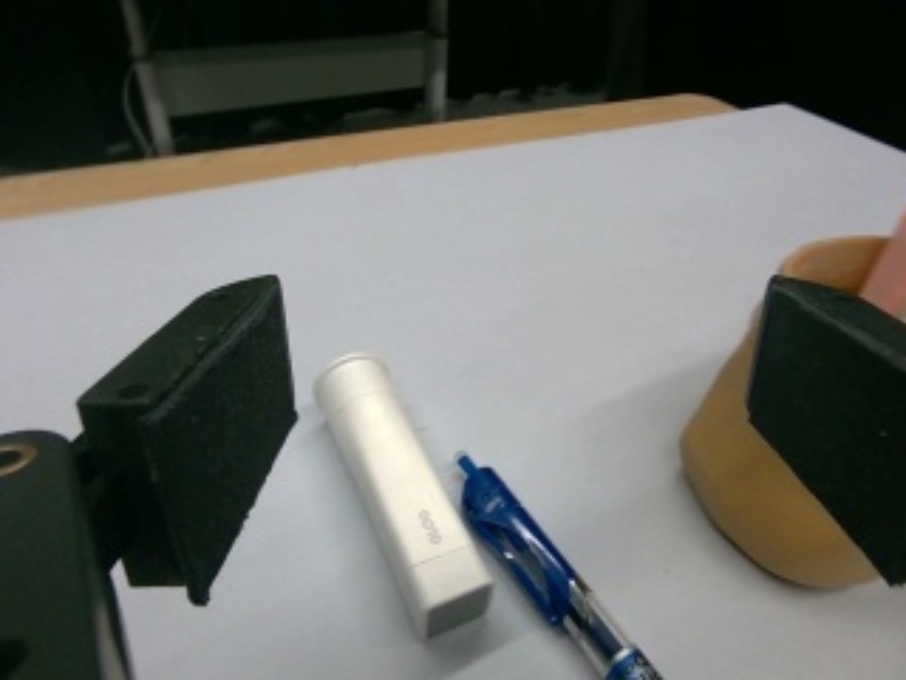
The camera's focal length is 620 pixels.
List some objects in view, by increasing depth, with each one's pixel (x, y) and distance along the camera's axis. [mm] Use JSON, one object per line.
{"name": "white rectangular stick device", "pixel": [443, 579], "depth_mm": 153}
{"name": "blue pen", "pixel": [494, 514], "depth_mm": 180}

